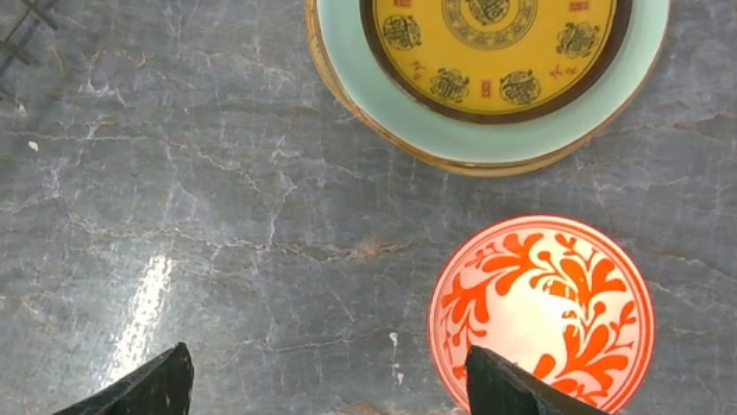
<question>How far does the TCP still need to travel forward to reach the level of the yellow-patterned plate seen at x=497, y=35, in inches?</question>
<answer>9.3 in</answer>
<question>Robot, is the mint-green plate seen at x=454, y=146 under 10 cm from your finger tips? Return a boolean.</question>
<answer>false</answer>
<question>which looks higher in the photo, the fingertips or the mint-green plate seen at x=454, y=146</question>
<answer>the mint-green plate seen at x=454, y=146</answer>
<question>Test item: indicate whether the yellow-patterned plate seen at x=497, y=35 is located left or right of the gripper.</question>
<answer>right</answer>
